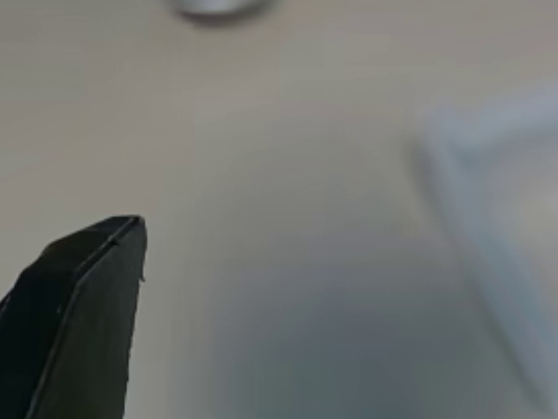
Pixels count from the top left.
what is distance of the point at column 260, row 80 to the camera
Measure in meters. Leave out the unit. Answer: 0.356
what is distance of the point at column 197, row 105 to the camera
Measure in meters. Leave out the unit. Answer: 0.351
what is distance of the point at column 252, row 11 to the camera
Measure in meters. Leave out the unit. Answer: 0.388
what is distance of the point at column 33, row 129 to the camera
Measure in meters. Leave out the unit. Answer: 0.354
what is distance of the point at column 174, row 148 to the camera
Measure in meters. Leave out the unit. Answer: 0.336
